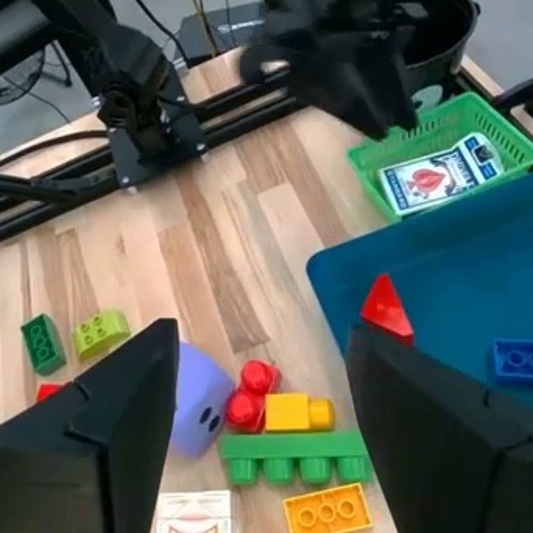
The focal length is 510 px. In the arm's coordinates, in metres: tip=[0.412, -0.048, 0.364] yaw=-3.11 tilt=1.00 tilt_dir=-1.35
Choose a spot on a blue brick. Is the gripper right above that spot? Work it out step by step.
Blue brick: at (532, 362)
Spot straight below the gripper: below the picture
Gap right in the picture ≈ 0.159 m
Gap up in the picture ≈ 0.115 m
Picture right, in the arm's axes = (cos(yaw), sin(yaw)) = (cos(-3.11), sin(-3.11)) = (-1.000, -0.032)
Picture up, in the arm's axes = (-sin(yaw), cos(yaw)) = (0.032, -1.000)
Move = gap right · picture right + gap up · picture up = 0.159 · (-1.000, -0.032) + 0.115 · (0.032, -1.000) = (-0.155, -0.120) m
New position = tip + move = (0.412, -0.048) + (-0.155, -0.120) = (0.257, -0.168) m
Distance to move = √((-0.155)² + (-0.120)²) = 0.196 m
Lined up (within 0.02 m)? 0.196 ≥ 0.02, so no
